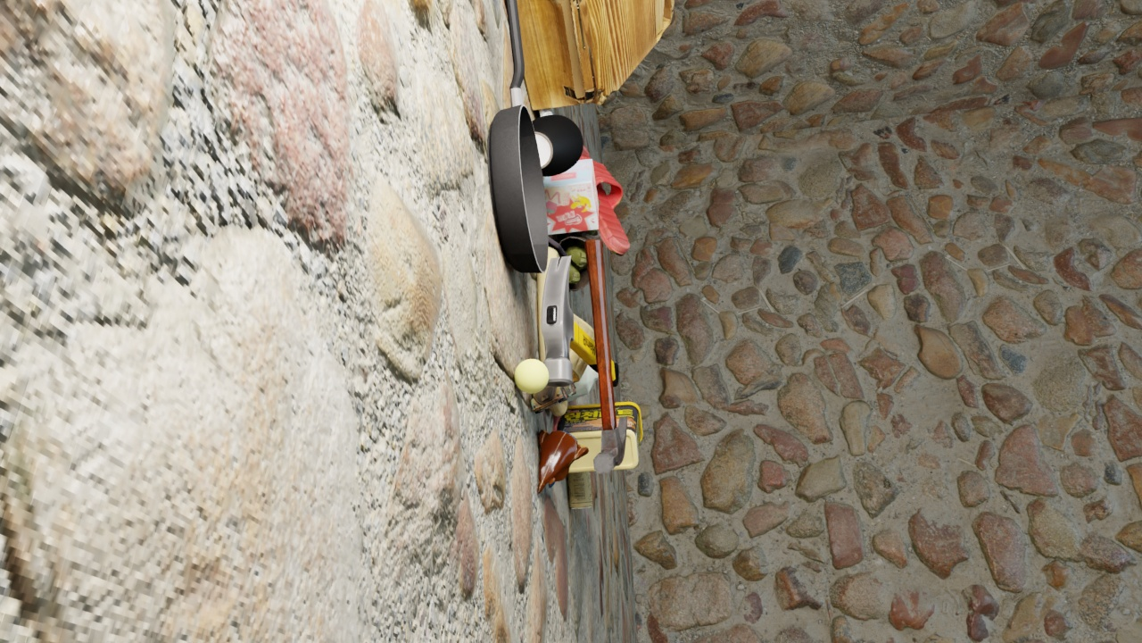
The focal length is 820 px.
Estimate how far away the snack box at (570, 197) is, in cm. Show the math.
Edge pixels: (579, 160), (578, 232)
Actual size ≈ 12.0 cm
Size in the image = √((579 − 578)² + (232 − 160)²) = 72 px
Depth = focal length × actual size / size in the image = 820 × 12.0 / 72 = 136.7 cm
